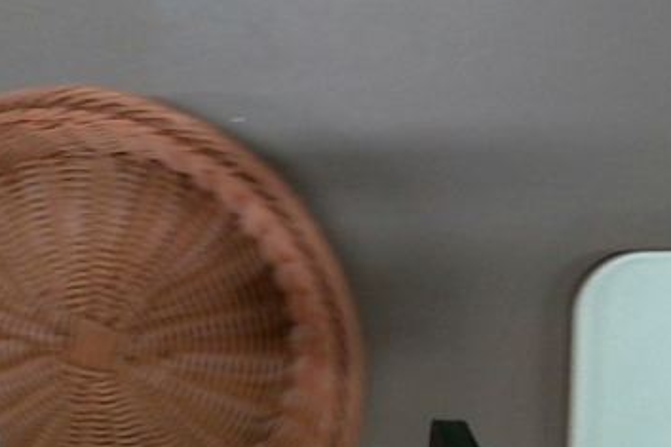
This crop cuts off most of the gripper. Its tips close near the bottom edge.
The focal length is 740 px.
the basket at 80,335 offset left or right of the jaws (inches; positive means right)	-3.8
the basket at 80,335 observed depth (inches)	16.5
